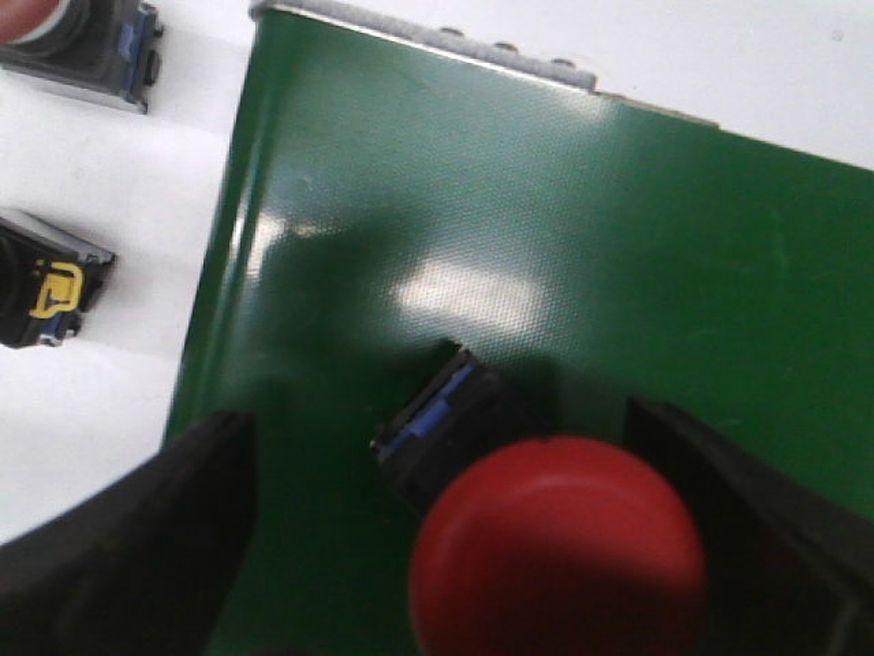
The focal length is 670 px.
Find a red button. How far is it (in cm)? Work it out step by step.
Pixel: (560, 550)
Opposite edges: (417, 546), (701, 546)
Span in pixels = 701 - 417 = 284 px
Real span ≈ 3.8 cm
Depth = focal length × real span / span in pixels = 670 × 3.8 / 284 = 9.0 cm
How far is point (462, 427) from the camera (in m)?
0.135
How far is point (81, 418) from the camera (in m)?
0.214
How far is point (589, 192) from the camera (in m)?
0.158
